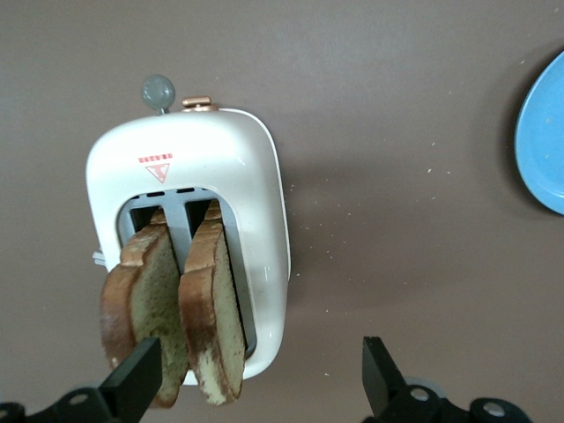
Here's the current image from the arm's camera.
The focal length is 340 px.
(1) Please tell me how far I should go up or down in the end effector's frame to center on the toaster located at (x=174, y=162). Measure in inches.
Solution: For the arm to point straight at the toaster located at (x=174, y=162), its up/down shift in the gripper's frame is 3.6 in up.
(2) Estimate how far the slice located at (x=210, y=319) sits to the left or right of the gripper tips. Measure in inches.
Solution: The lateral shift required before the jaws line up with the slice located at (x=210, y=319) is 1.2 in left.
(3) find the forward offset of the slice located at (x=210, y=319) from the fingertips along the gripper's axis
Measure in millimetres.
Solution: Depth-wise, along the approach, the slice located at (x=210, y=319) lies in front of the fingers by 24 mm.
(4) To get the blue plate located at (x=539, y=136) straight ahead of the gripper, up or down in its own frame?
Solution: In the gripper's frame, the vertical direction toward the blue plate located at (x=539, y=136) is up.
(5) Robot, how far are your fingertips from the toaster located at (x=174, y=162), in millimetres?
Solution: Distance from the claw tips to the toaster located at (x=174, y=162) is estimated at 137 mm.
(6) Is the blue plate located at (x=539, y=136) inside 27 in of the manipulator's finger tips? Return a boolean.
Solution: True
